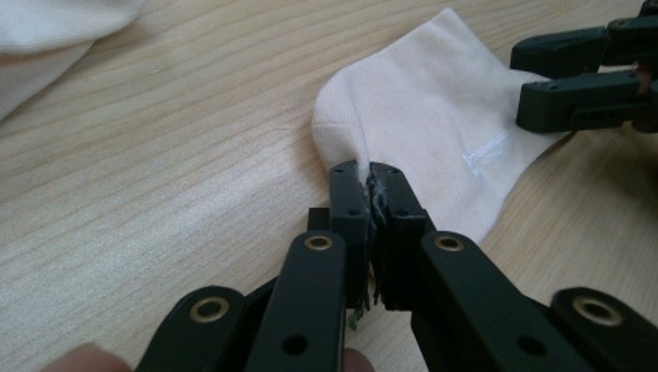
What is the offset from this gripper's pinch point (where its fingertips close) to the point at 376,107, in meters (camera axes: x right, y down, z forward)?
(0.008, -0.037, 0.013)

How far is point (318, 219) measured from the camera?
0.088 meters

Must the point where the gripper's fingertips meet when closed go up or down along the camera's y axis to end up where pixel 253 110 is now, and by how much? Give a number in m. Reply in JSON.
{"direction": "up", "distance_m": 0.034}

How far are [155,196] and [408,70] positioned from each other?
0.111 m

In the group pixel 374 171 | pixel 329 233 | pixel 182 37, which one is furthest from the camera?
pixel 182 37

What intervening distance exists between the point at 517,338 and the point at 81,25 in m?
0.128

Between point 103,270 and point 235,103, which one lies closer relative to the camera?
point 103,270

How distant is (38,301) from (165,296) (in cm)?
2.6

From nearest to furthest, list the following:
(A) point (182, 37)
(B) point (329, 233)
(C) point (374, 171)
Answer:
(B) point (329, 233), (C) point (374, 171), (A) point (182, 37)

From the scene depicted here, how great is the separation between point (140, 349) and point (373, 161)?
7.7 cm

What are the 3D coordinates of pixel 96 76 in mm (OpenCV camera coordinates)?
(-71, -34, 102)

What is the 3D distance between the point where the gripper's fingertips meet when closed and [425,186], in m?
0.025

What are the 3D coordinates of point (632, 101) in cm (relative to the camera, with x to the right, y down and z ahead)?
(12.2, -3.4, 13.5)

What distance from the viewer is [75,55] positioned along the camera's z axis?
0.098 m

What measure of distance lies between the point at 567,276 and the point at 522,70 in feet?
0.336

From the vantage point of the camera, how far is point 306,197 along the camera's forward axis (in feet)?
0.362

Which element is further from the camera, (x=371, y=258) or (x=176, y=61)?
(x=176, y=61)

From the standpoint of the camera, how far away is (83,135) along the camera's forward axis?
94mm

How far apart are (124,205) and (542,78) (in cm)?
19.2

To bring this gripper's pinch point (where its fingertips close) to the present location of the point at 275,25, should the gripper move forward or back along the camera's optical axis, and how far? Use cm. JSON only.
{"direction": "forward", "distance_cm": 2.4}

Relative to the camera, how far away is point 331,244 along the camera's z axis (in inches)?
2.77

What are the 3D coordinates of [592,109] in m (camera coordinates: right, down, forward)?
(0.107, -0.031, 0.136)

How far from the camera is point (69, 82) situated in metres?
0.098

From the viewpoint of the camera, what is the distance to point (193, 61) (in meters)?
0.117

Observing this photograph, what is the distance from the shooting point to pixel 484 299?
0.176 feet

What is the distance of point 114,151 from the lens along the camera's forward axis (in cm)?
9.5

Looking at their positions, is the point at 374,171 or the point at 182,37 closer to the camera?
the point at 374,171
